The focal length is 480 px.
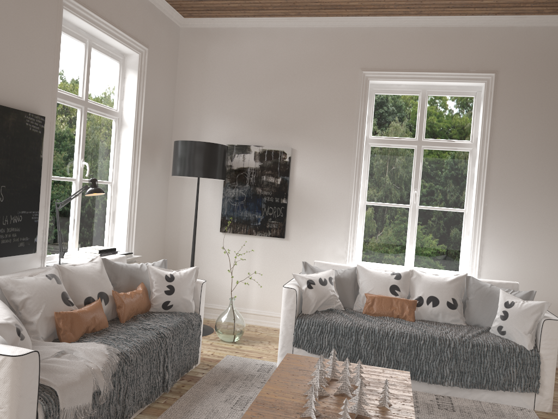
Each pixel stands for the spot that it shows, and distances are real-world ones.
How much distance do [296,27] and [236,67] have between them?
2.38ft

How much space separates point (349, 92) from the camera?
471 cm

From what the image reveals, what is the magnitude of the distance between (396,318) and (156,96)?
304 cm

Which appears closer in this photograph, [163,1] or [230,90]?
[163,1]

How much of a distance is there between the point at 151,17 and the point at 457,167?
3.24m

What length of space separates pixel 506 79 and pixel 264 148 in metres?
2.33

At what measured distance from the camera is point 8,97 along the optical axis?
294 cm

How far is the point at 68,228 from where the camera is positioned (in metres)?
3.92

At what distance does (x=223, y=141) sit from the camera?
5.01m

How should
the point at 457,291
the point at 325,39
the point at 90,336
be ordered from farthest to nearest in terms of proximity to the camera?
the point at 325,39
the point at 457,291
the point at 90,336

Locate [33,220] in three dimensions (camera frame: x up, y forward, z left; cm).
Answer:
(-7, 317, 161)

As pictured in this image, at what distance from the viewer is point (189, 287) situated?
355cm

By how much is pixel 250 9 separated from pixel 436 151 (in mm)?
2263

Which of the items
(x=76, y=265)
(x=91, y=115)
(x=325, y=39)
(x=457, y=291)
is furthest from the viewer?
(x=325, y=39)

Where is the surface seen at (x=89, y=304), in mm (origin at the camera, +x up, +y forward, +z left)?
(-574, 2933, 1153)

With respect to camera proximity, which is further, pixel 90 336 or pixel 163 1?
pixel 163 1

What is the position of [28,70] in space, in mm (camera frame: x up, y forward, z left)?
(883, 3077, 1598)

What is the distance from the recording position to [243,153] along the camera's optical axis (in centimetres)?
492

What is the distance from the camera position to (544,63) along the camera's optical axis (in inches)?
170

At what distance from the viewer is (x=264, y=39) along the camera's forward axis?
16.1 feet

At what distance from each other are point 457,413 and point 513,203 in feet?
6.88

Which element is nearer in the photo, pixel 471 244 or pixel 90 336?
pixel 90 336

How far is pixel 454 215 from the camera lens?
4697 millimetres
